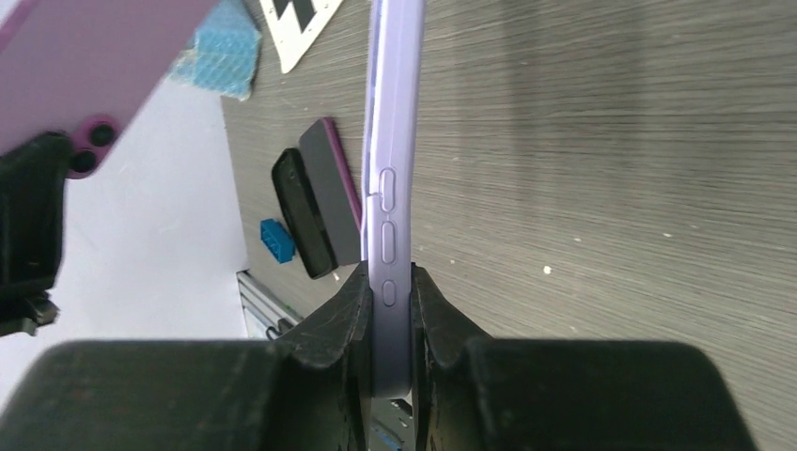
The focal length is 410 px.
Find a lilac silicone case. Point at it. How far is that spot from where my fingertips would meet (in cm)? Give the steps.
Where the fingertips would meet: at (392, 272), depth ≈ 14.9 cm
Lilac silicone case: at (391, 371), depth ≈ 10.9 cm
Ahead = object depth - fingertip depth = 10.9 - 14.9 = -4.0 cm
Right of the fingertips ≈ 0.1 cm
Down from the fingertips ≈ 2.2 cm
Total distance = sqrt(ahead^2 + right^2 + down^2) = sqrt((-4.0)^2 + 0.1^2 + 2.2^2) = 4.6 cm
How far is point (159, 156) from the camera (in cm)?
67.2
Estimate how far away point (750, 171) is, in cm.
16.1
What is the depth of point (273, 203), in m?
0.568
